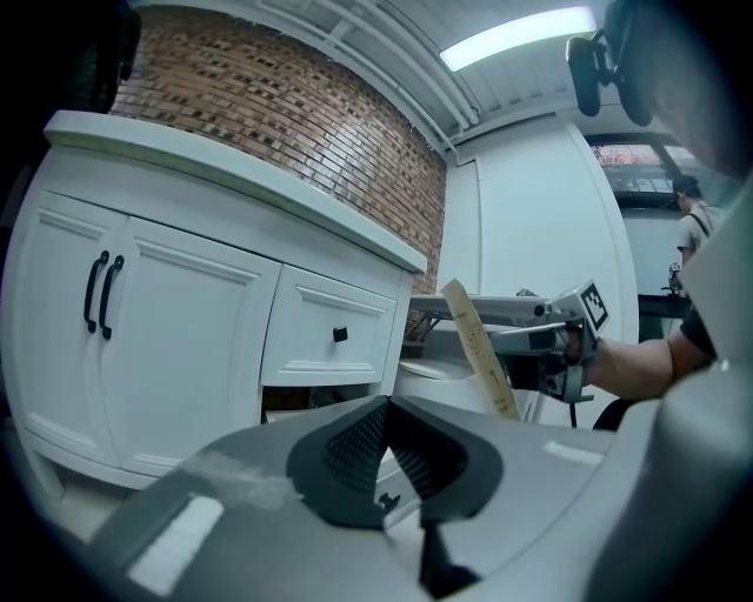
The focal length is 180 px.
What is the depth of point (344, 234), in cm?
35.4
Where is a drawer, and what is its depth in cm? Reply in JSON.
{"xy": [312, 303], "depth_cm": 33.1}
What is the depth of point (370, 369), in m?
0.426
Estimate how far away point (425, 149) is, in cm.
132.5
